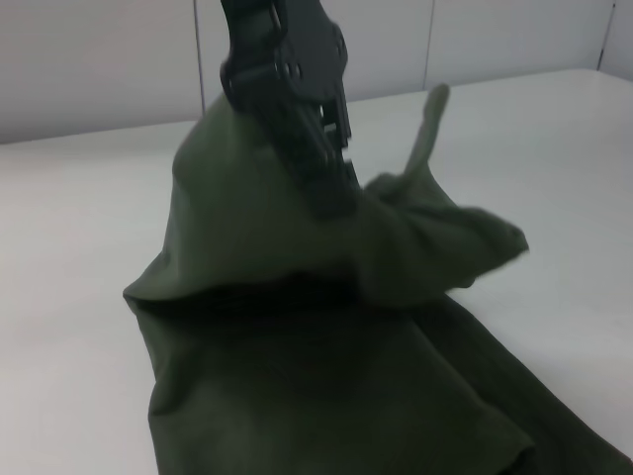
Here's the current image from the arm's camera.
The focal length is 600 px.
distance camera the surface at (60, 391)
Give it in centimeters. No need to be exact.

Estimated at 40 cm.

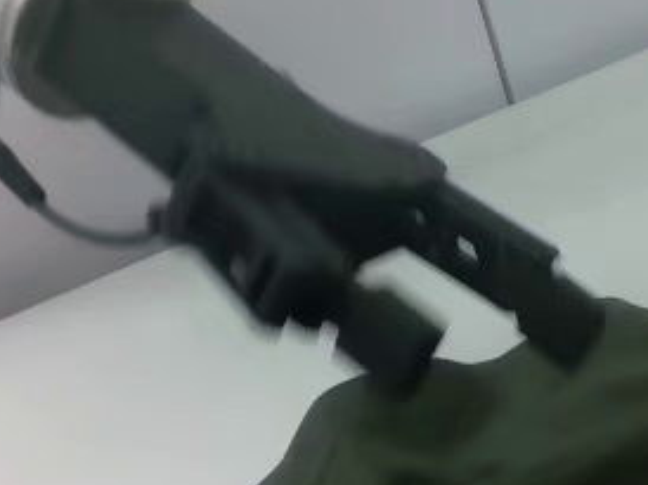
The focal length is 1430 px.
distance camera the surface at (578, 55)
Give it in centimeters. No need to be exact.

Estimated at 83 cm.

